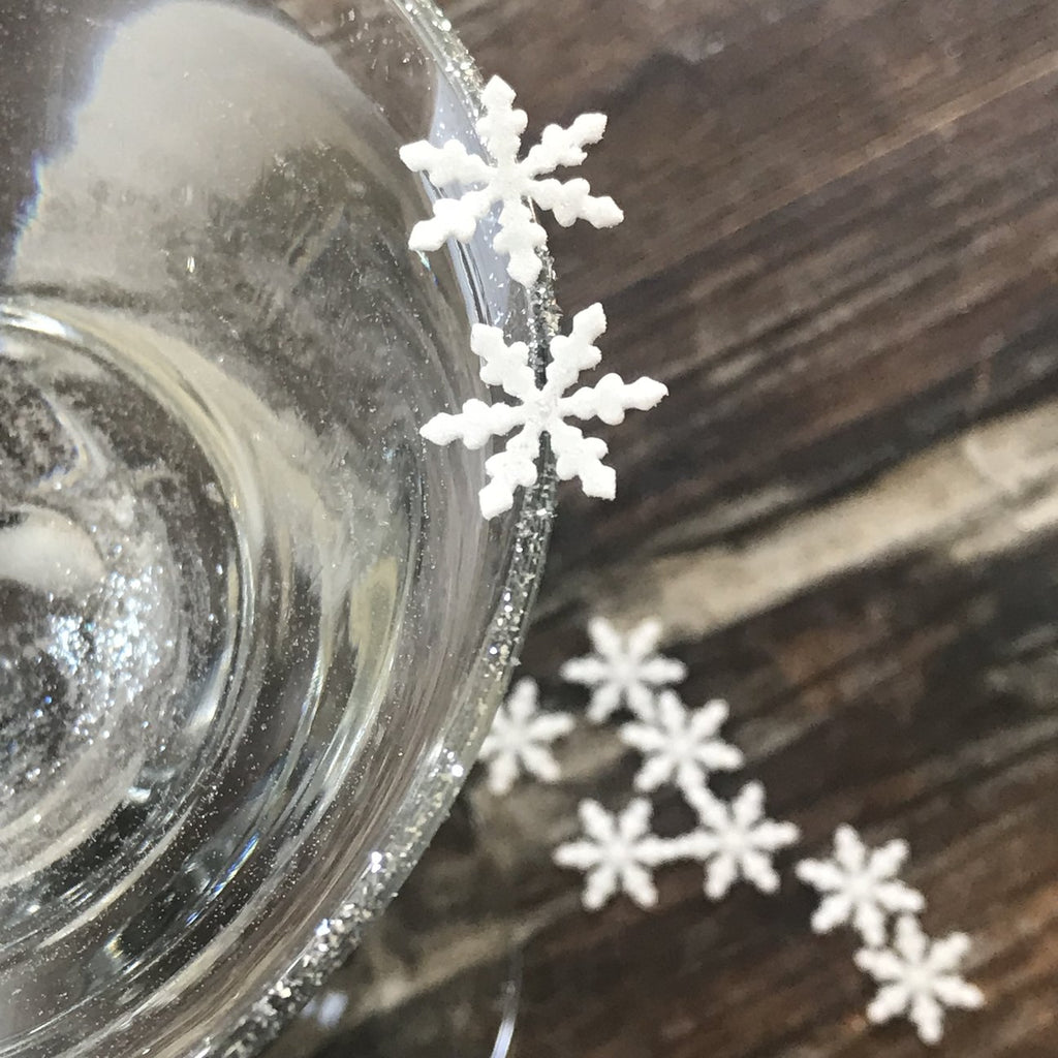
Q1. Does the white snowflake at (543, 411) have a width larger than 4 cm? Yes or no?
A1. no

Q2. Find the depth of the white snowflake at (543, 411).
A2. Close to 0.136 m.

